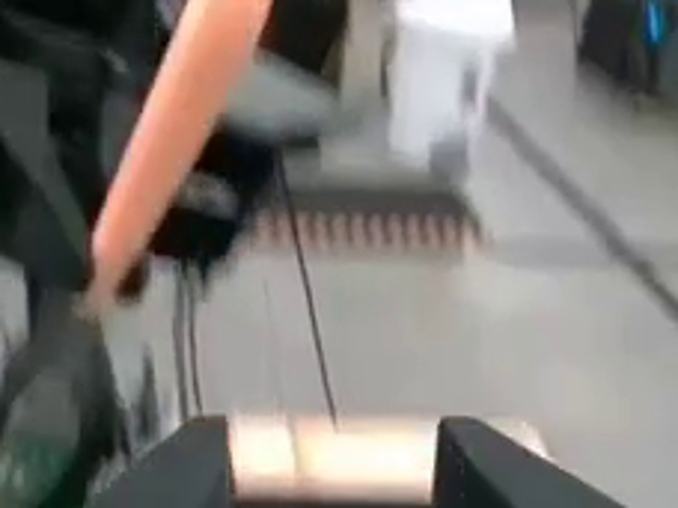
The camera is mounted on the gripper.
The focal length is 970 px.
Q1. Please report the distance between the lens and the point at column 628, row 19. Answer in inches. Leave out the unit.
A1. 180.5

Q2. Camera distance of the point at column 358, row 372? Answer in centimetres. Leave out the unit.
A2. 249.2

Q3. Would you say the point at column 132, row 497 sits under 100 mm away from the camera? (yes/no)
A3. Yes

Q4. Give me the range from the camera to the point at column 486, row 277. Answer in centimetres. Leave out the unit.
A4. 305.2

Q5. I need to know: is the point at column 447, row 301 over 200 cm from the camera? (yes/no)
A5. Yes

